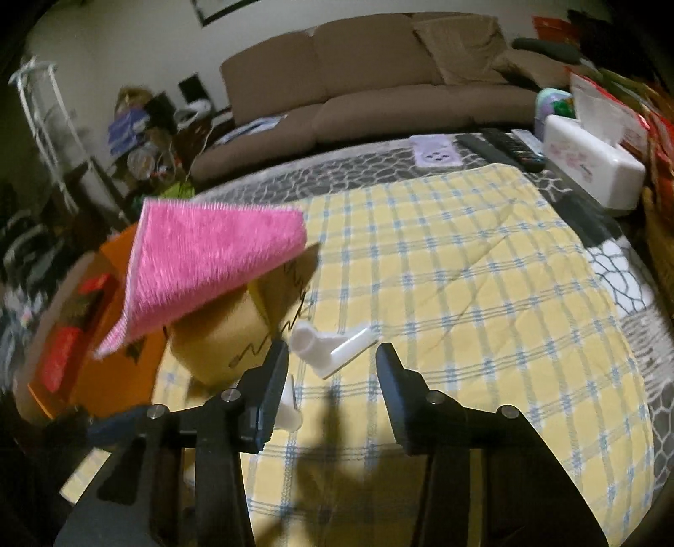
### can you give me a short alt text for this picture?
a black gripper reaches over a cloth-covered table with a pink cloth and white plastic pieces on it, with a couch in the background.

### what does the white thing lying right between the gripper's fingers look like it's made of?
it looks like it's made of smooth plastic.

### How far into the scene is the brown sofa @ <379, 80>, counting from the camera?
about 42.4 in

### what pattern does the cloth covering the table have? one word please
plaid

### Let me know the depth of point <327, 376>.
about 7.3 in

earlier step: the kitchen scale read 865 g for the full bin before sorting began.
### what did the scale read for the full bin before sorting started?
it read 865 g.

